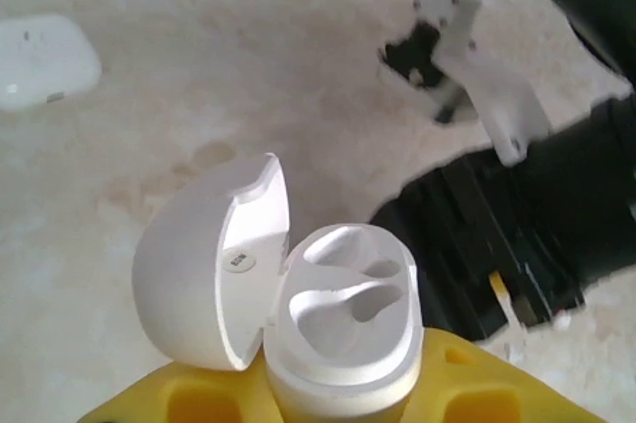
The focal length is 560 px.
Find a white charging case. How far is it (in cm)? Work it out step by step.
Pixel: (17, 65)
Endpoints: (14, 19), (37, 104)
Apparent size = √((37 - 14)² + (104 - 19)²) = 88 px
Real size ≈ 4.2 cm
Distance from the camera = focal length × real size / apparent size = 560 × 4.2 / 88 = 26.7 cm
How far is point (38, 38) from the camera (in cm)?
26.0
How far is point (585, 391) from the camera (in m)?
0.359
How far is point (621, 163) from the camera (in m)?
0.176
